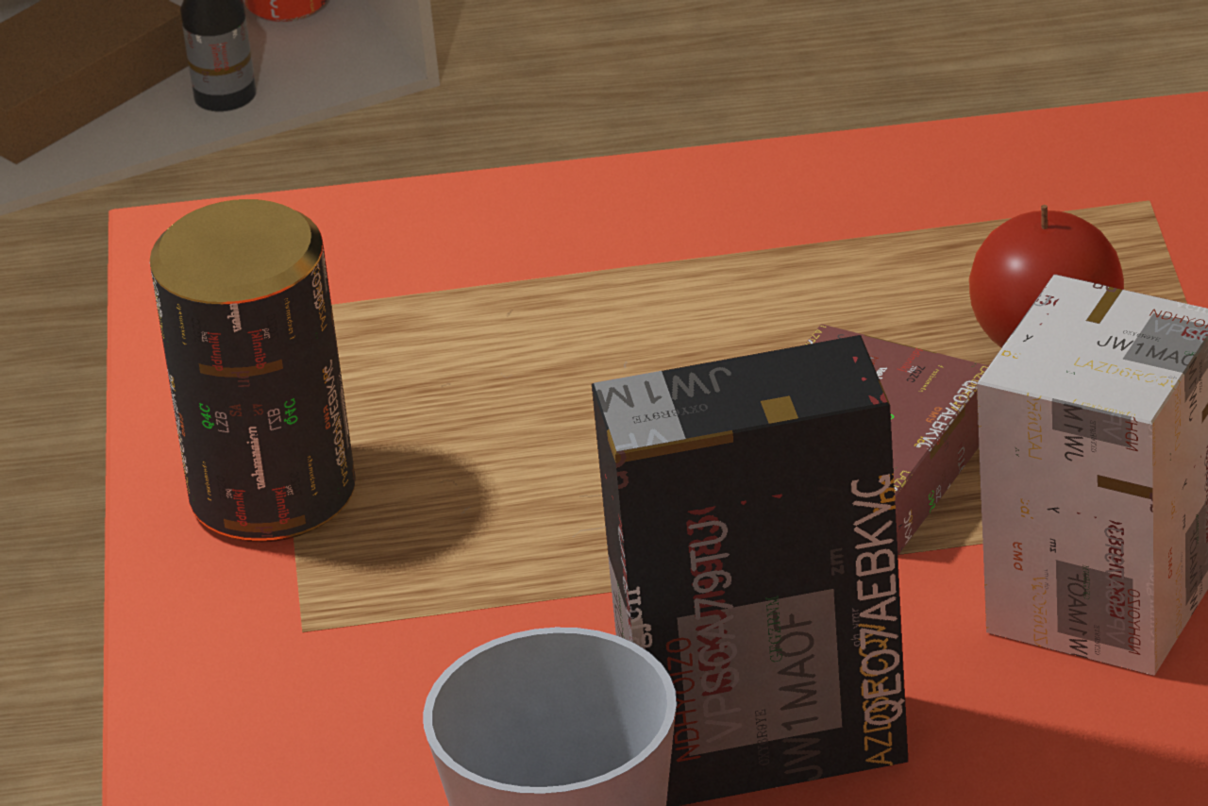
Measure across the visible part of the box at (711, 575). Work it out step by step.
Actual size ≈ 10.1 cm
Edges: (611, 586), (897, 557)
Apparent size = √((897 - 611)² + (586 - 557)²) = 287 px
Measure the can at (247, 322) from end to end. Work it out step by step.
Actual size ≈ 13.4 cm
Edges: (227, 201), (283, 539)
Apparent size = √((283 - 227)² + (539 - 201)²) = 343 px
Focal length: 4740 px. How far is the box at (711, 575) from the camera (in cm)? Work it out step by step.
Depth = focal length · actual size / apparent size = 4740 · 10.1 / 287 = 166.8 cm
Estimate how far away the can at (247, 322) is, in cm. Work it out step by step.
Depth = focal length · actual size / apparent size = 4740 · 13.4 / 343 = 185.2 cm
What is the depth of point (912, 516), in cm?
180.8
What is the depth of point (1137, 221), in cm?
197.0
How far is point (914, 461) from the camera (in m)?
1.80
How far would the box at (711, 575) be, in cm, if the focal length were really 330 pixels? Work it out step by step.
Depth = focal length · actual size / apparent size = 330 · 10.1 / 287 = 11.6 cm
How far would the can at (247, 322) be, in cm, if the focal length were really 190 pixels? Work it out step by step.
Depth = focal length · actual size / apparent size = 190 · 13.4 / 343 = 7.4 cm
